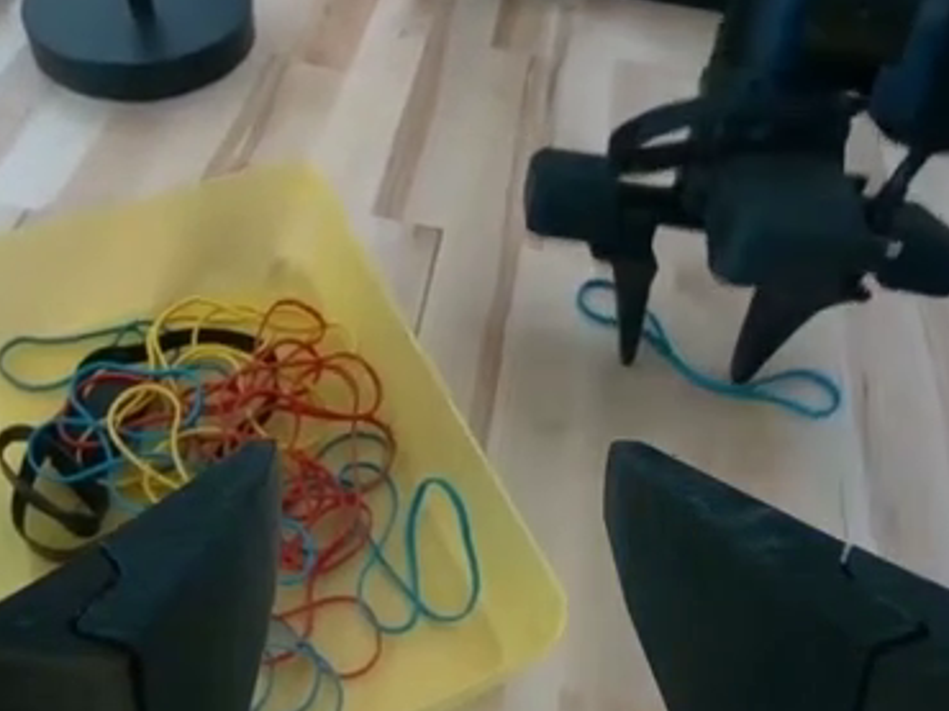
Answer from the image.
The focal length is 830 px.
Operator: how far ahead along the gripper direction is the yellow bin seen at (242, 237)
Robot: Something like 13 inches.
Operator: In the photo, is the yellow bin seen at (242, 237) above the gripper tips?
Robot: Yes.
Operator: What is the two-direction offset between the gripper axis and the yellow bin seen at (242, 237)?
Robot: Move 3 inches left and 2 inches down.
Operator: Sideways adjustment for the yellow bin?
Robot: Roughly 3 inches left.
